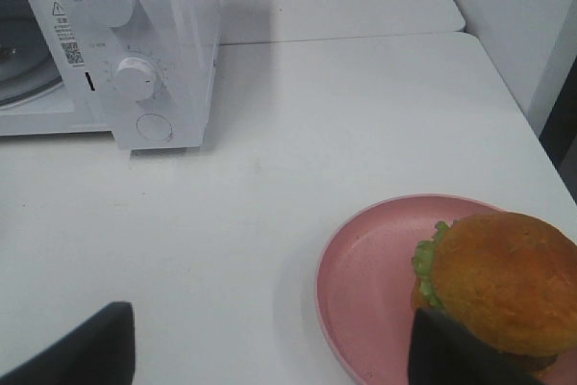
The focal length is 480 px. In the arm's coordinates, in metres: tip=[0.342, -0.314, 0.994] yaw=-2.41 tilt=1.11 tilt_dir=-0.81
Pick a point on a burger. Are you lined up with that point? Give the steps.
Burger: pixel (507, 279)
Spot straight below the gripper: below the picture
Gap right in the picture ≈ 0.137 m
Gap up in the picture ≈ 0.109 m
Picture right, in the arm's axes = (cos(yaw), sin(yaw)) = (cos(-2.41), sin(-2.41)) = (-0.744, -0.668)
Picture up, in the arm's axes = (-sin(yaw), cos(yaw)) = (0.668, -0.744)
Move = gap right × picture right + gap up × picture up = 0.137 × (-0.744, -0.668) + 0.109 × (0.668, -0.744) = (-0.029, -0.173) m
Goal = tip + move = (0.342, -0.314) + (-0.029, -0.173) = (0.313, -0.487) m
Distance to move = √((-0.029)² + (-0.173)²) = 0.175 m
Lined up (within 0.02 m)? 0.175 ≥ 0.02, so no
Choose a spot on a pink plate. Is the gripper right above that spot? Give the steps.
Pink plate: pixel (367, 290)
Spot straight below the gripper: below the picture
Gap right in the picture ≈ 0.070 m
Gap up in the picture ≈ 0.165 m
Picture right, in the arm's axes = (cos(yaw), sin(yaw)) = (cos(-2.41), sin(-2.41)) = (-0.744, -0.668)
Picture up, in the arm's axes = (-sin(yaw), cos(yaw)) = (0.668, -0.744)
Move = gap right × picture right + gap up × picture up = 0.070 × (-0.744, -0.668) + 0.165 × (0.668, -0.744) = (0.058, -0.170) m
Goal = tip + move = (0.342, -0.314) + (0.058, -0.170) = (0.400, -0.484) m
Distance to move = √(0.058² + (-0.170)²) = 0.180 m
Lined up (within 0.02 m)? 0.180 ≥ 0.02, so no
